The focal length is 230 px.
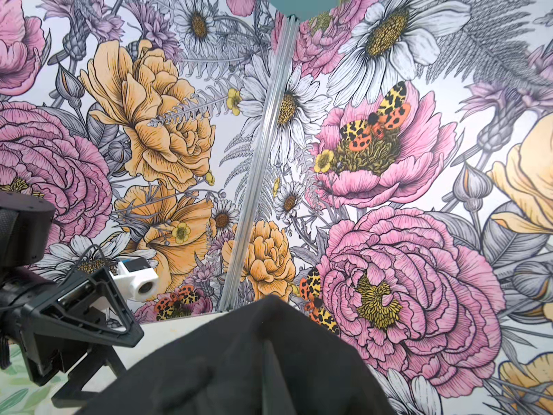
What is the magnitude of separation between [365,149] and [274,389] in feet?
1.789

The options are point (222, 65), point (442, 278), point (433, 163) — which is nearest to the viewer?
point (442, 278)

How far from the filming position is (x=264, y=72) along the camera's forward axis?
73.4 cm

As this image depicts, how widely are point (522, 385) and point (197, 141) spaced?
29.78 inches

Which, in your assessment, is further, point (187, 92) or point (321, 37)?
point (321, 37)

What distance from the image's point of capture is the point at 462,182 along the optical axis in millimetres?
419

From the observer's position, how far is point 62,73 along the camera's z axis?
0.441 meters

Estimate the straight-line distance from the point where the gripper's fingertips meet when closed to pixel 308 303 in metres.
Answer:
0.541

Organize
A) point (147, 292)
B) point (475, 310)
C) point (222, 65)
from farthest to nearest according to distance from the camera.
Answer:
point (222, 65) → point (475, 310) → point (147, 292)

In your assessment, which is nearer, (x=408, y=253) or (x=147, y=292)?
(x=147, y=292)

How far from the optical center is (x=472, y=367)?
377 mm

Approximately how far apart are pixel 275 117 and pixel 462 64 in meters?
0.460

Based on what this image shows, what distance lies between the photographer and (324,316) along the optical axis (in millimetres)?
559

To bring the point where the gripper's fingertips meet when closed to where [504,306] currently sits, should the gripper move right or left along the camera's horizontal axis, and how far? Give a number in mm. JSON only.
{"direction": "right", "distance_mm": 339}

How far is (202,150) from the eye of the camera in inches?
26.06

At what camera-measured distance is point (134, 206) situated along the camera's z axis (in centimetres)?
57.7

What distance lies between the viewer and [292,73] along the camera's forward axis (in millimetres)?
746

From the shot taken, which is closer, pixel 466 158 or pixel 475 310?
pixel 475 310

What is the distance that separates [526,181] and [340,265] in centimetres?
32.1

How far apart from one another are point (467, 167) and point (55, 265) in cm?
85.8

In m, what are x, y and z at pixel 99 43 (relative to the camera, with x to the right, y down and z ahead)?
(-0.376, -0.323, 0.469)

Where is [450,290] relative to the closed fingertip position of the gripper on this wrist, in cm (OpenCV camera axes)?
(29.6, 7.5, 31.7)

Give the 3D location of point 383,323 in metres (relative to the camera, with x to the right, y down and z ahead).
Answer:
(0.208, 0.214, 0.470)

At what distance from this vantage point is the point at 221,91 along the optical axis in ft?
2.164

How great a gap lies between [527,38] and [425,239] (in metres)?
0.311

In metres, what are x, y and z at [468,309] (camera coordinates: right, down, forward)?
(0.302, 0.151, 0.392)

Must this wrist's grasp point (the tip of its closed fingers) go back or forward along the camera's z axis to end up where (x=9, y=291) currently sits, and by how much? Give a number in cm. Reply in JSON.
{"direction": "forward", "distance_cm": 9.5}
